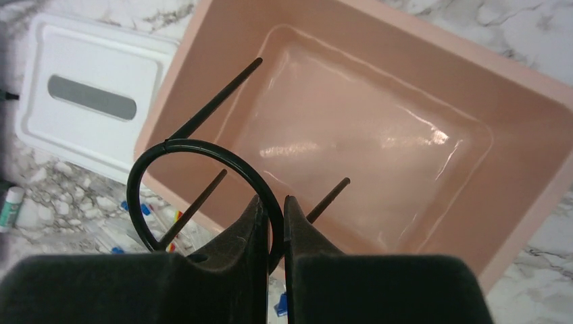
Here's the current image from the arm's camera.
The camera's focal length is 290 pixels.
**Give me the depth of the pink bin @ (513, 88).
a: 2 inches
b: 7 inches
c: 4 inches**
b

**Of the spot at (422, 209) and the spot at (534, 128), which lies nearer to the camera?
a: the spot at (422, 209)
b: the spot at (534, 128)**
b

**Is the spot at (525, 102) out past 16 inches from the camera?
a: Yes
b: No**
b

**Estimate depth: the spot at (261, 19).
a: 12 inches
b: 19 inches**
a

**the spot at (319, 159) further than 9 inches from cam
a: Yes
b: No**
a

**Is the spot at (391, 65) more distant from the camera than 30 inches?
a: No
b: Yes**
a

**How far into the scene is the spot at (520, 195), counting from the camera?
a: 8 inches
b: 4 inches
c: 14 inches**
a

